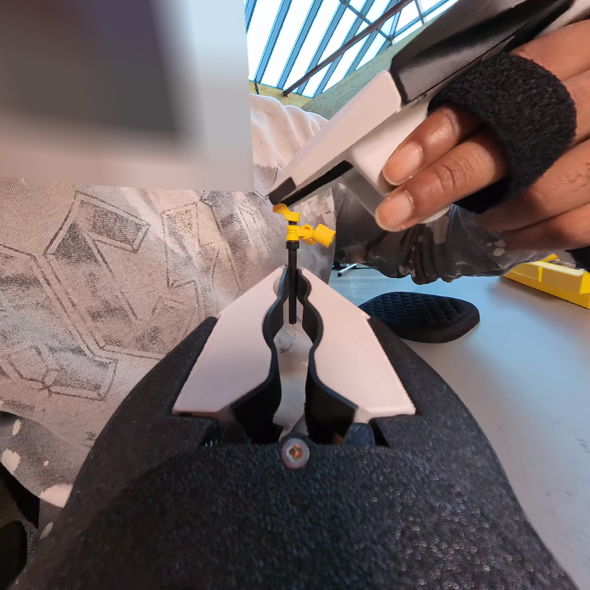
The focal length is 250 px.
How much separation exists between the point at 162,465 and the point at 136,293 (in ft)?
0.496

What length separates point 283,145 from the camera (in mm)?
274

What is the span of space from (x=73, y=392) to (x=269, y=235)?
0.603 ft

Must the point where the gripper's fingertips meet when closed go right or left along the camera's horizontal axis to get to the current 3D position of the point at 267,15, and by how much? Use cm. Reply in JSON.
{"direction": "left", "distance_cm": 46.3}

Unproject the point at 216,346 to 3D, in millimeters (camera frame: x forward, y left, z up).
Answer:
(83, 26, -17)

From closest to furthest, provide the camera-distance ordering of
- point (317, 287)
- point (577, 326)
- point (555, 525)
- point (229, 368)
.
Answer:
point (229, 368)
point (317, 287)
point (555, 525)
point (577, 326)

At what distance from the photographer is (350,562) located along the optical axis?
1.53 inches

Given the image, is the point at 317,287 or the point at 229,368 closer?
the point at 229,368

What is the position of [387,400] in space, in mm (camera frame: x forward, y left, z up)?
(67, -25, -28)

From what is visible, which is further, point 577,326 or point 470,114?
point 577,326

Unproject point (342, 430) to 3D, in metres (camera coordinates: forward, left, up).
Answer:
(0.071, -0.014, -0.039)

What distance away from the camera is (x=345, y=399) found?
67 mm

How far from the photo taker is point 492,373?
25.2 cm

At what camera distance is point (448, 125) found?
0.302ft

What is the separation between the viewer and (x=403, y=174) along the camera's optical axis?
3.96 inches

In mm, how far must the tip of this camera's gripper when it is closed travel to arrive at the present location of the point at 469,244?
193

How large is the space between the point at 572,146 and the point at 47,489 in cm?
33.9

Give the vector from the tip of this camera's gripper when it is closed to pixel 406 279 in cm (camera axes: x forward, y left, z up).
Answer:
(44.8, -27.1, 2.3)

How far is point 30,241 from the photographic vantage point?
14.7 cm

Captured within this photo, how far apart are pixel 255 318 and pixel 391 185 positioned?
0.270 ft

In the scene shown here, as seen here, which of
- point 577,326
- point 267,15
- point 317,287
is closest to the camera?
point 317,287

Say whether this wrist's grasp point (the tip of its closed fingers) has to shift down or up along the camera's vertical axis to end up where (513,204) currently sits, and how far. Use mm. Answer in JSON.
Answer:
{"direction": "up", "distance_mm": 26}

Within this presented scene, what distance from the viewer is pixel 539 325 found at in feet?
1.015

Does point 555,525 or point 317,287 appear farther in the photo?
point 555,525

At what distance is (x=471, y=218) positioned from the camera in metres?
0.218

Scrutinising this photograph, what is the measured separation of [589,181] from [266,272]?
20.1 cm

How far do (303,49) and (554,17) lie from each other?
679.9 centimetres
